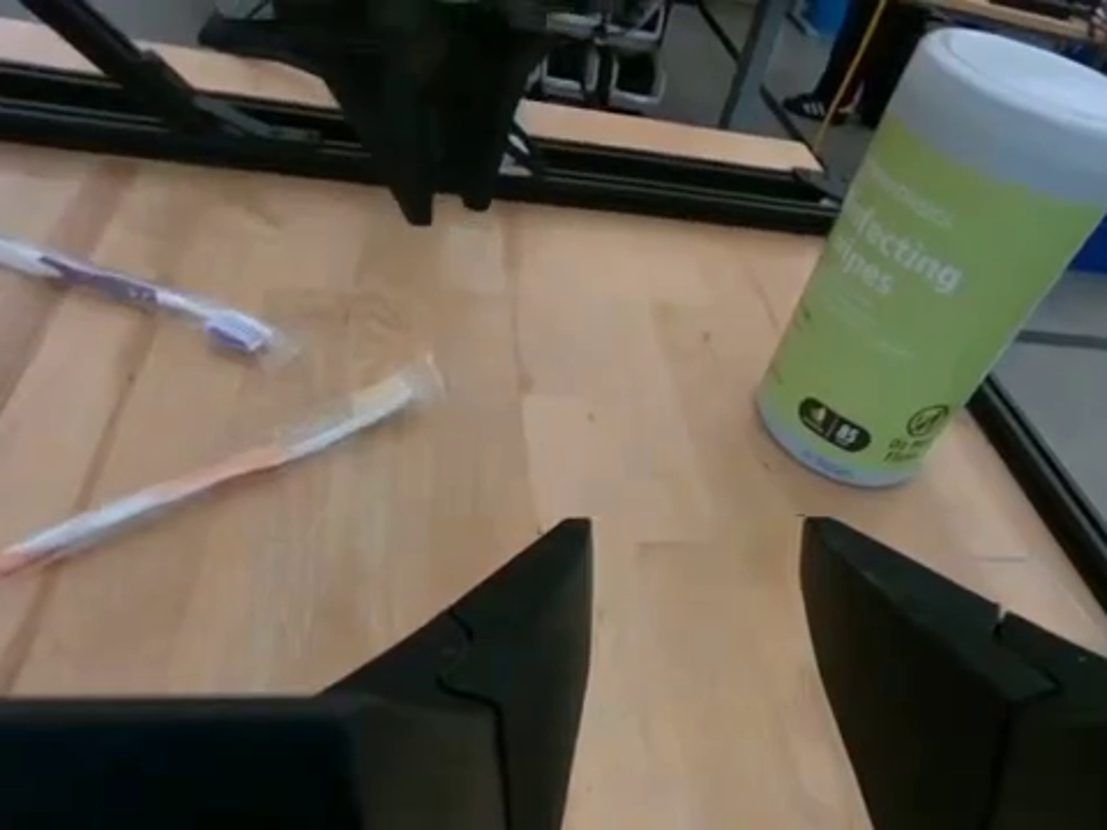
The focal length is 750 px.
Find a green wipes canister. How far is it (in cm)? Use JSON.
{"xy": [955, 254], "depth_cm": 31.9}
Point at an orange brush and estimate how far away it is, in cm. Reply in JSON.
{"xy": [206, 478], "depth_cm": 32.5}
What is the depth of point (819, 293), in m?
0.382
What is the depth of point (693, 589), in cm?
34.7
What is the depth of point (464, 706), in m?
0.057
